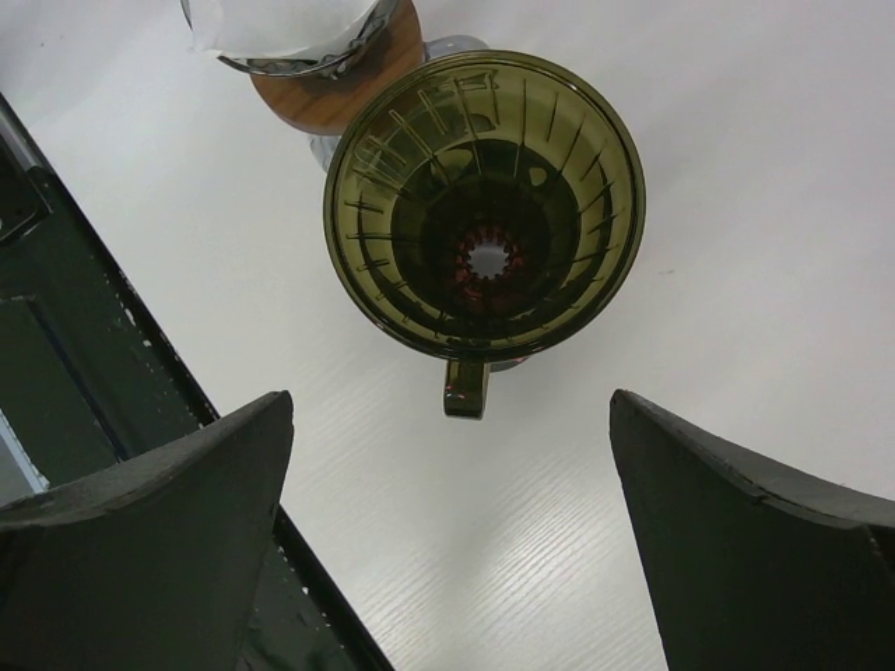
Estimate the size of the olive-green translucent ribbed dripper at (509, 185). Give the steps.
True size ≈ 10.5 cm
Edge pixels: (364, 312), (606, 102)
Size in the image = √((606 - 364)² + (312 - 102)²) = 320 px
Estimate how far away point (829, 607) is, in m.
0.06
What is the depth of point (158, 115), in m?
0.42
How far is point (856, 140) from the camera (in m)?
0.38
